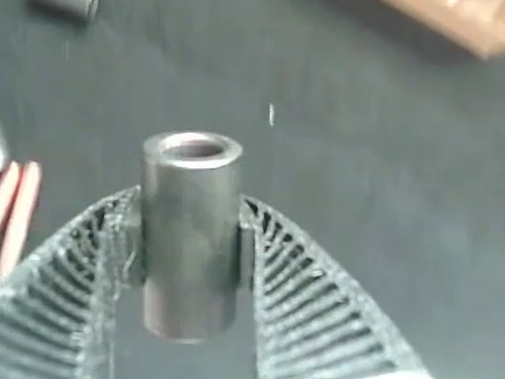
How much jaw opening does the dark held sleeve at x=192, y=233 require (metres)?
0.019 metres
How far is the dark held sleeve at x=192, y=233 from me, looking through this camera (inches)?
4.7 inches
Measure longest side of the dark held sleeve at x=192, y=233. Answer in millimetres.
42 millimetres
